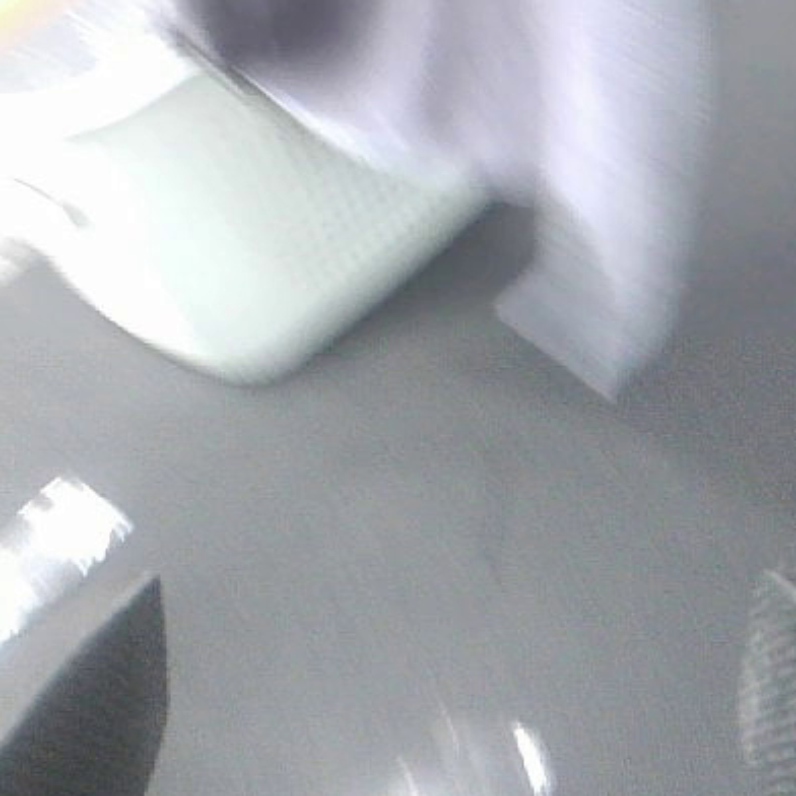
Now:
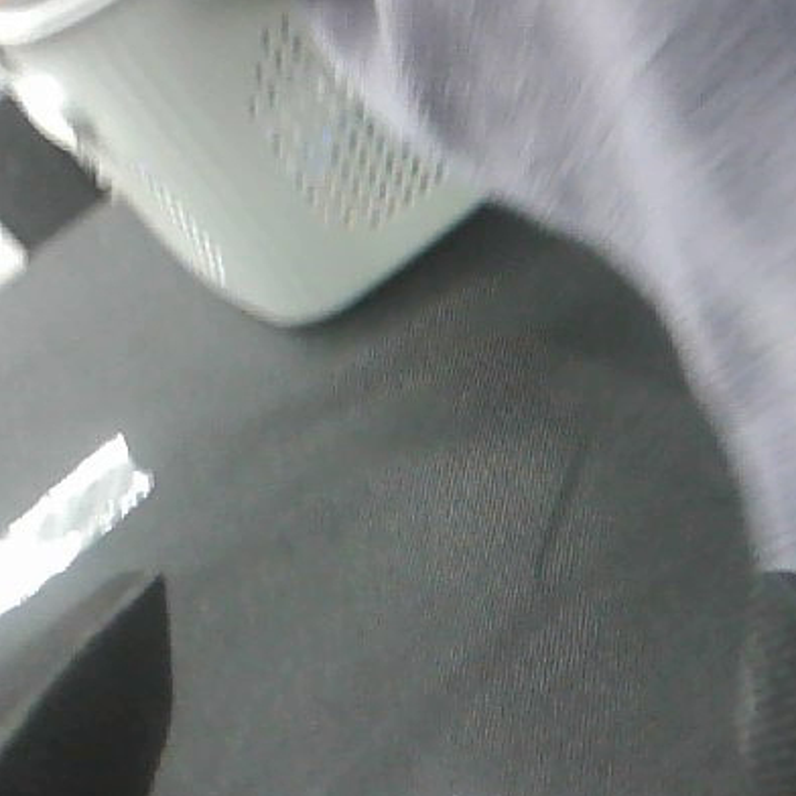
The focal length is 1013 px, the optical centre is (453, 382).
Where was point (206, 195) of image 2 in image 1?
[173, 269]
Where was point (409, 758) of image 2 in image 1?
[409, 705]
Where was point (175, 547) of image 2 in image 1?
[160, 568]
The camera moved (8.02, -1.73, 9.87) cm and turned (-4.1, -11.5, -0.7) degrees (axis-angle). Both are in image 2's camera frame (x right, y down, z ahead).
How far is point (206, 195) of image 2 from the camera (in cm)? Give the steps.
Match in image 1: (173, 269)
Lens distortion: small
Corrected for the turn = (173, 269) rotated by (4.1, 11.5, 0.7) degrees = (383, 198)
Parallax in x = 383 - 206 = 177 px
Pixels from centre = 383 - 453 = -70 px
Depth = (focal length * move right - pixels from centre * move ahead) / parallax = (1013 * 8.02 - (-70) * 9.87) / 177 = (8124.26 - (-690.9)) / 177 = 8815.16 / 177 = 49.8 cm
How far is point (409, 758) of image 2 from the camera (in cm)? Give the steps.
Match in image 1: (409, 705)
Lens distortion: small
Corrected for the turn = (409, 705) rotated by (4.1, 11.5, 0.7) degrees = (609, 630)
Parallax in x = 609 - 409 = 200 px
Pixels from centre = 609 - 453 = 156 px
Depth = (focal length * move right - pixels from centre * move ahead) / parallax = (1013 * 8.02 - 156 * 9.87) / 200 = (8124.26 - 1539.72) / 200 = 6584.54 / 200 = 32.9 cm
